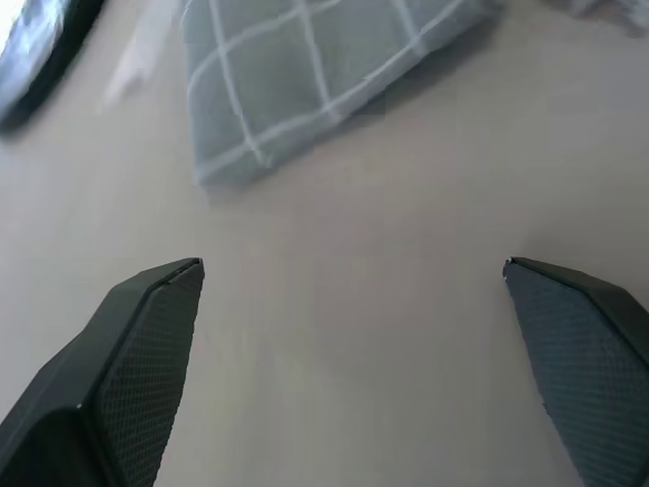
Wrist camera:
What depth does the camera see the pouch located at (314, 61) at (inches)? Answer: 5.6 in
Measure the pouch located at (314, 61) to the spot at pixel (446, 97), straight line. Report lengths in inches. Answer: 1.9 in
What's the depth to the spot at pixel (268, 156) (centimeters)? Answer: 15.2 cm
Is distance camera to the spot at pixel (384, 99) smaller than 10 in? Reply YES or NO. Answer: YES
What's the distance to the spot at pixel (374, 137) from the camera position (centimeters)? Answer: 13.1 cm
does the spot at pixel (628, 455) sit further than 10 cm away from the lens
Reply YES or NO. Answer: NO
